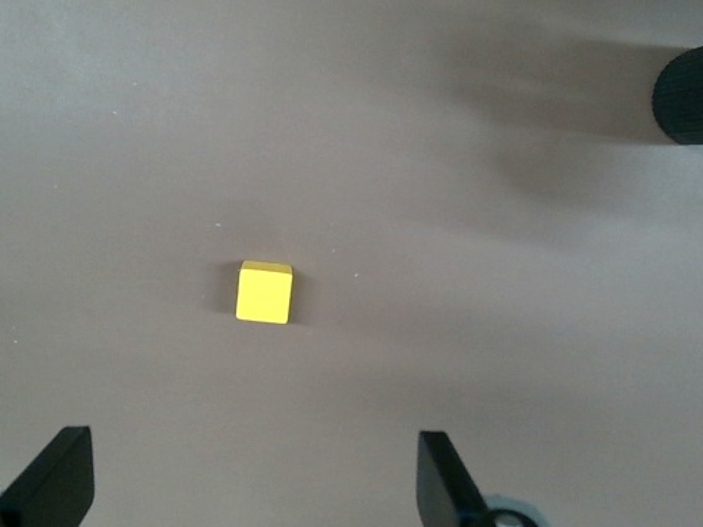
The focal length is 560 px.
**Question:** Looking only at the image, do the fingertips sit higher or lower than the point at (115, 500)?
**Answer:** higher

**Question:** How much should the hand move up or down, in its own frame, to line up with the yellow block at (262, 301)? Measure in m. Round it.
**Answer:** down 0.04 metres

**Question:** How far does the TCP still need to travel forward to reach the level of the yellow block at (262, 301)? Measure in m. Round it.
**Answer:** roughly 0.36 metres

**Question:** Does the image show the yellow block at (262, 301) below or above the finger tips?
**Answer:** above

